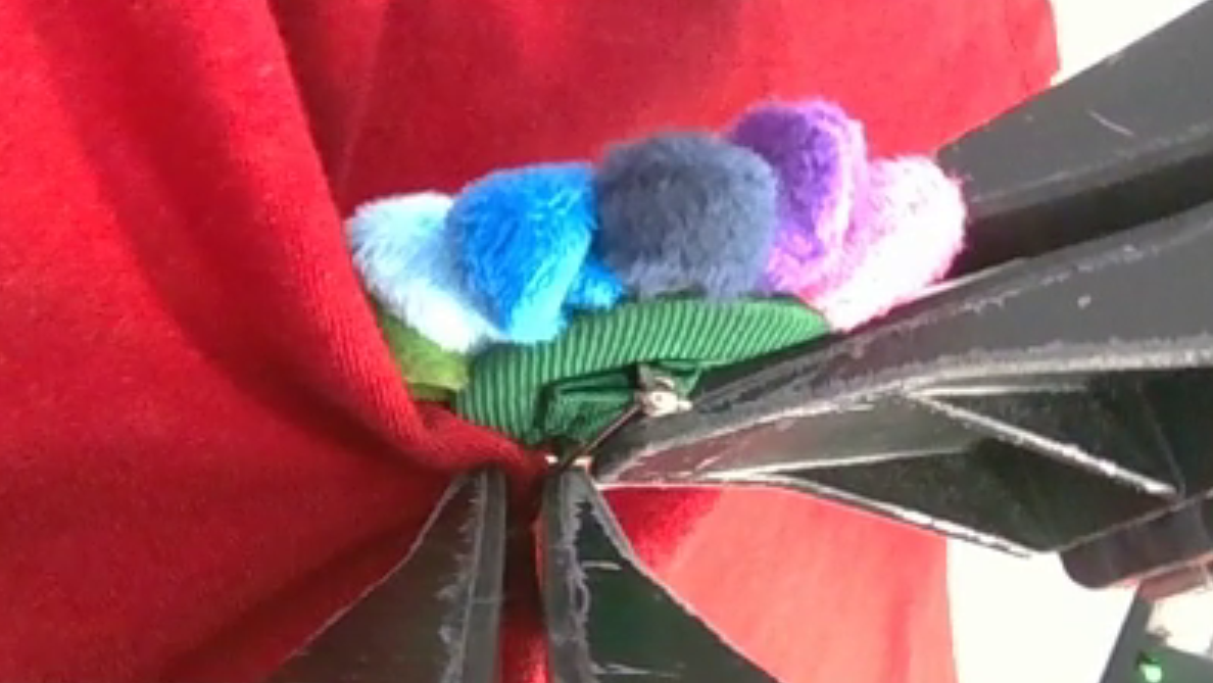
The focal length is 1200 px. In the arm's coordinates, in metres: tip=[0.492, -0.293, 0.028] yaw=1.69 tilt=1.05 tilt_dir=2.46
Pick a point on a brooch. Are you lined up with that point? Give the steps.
Brooch: pixel (647, 222)
Spot straight below the gripper: (485, 470)
Gap right in the picture ≈ -0.014 m (measured parallel to the ground, though from here the point appears right of the landing spot)
Gap up in the picture ≈ 0.036 m
Picture right, in the arm's axes = (cos(yaw), sin(yaw)) = (cos(1.69), sin(1.69)) = (-0.119, 0.993)
Picture up, in the arm's axes = (-sin(yaw), cos(yaw)) = (-0.993, -0.119)
Move = gap right × picture right + gap up × picture up = -0.014 × (-0.119, 0.993) + 0.036 × (-0.993, -0.119) = (-0.034, -0.018) m
Target = tip + move = (0.492, -0.293) + (-0.034, -0.018) = (0.458, -0.311) m
Distance to move = √((-0.034)² + (-0.018)²) = 0.038 m
Lined up (within 0.02 m)? 0.038 ≥ 0.02, so no
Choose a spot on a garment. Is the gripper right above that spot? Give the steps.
Garment: pixel (4, 53)
Spot straight below the gripper: (485, 470)
Gap right in the picture ≈ -0.058 m
Gap up in the picture ≈ 0.052 m
Picture right, in the arm's axes = (cos(yaw), sin(yaw)) = (cos(1.69), sin(1.69)) = (-0.119, 0.993)
Picture up, in the arm's axes = (-sin(yaw), cos(yaw)) = (-0.993, -0.119)
Move = gap right × picture right + gap up × picture up = -0.058 × (-0.119, 0.993) + 0.052 × (-0.993, -0.119) = (-0.045, -0.064) m
Target = tip + move = (0.492, -0.293) + (-0.045, -0.064) = (0.447, -0.357) m
Distance to move = √((-0.045)² + (-0.064)²) = 0.078 m
Lined up (within 0.02 m)? 0.078 ≥ 0.02, so no
